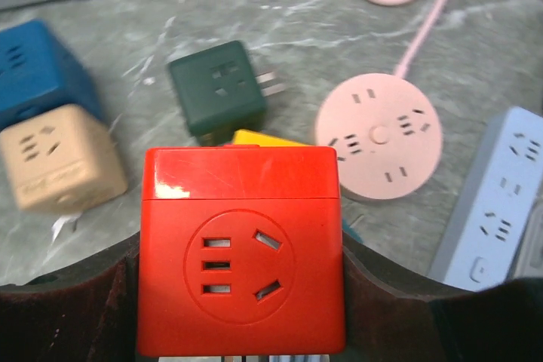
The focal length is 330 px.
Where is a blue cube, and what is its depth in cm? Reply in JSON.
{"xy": [29, 78], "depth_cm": 20.9}
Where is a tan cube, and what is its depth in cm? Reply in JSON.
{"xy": [66, 175], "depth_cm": 20.7}
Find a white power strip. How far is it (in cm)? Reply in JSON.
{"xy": [488, 219], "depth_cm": 25.1}
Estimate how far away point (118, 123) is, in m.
0.27
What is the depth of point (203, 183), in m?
0.09
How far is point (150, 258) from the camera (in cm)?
9.1
